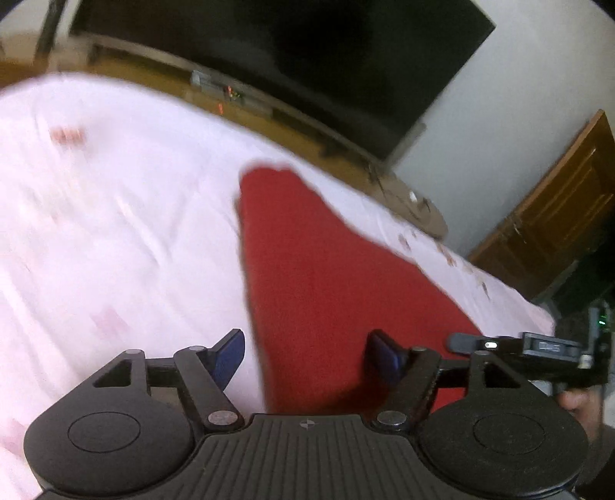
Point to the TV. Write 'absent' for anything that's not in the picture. 288,57
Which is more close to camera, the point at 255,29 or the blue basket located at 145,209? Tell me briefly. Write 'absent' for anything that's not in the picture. absent
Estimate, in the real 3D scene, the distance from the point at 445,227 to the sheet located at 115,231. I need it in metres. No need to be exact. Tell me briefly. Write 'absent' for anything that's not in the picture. 1.26 m
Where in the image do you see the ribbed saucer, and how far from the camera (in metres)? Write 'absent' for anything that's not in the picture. absent
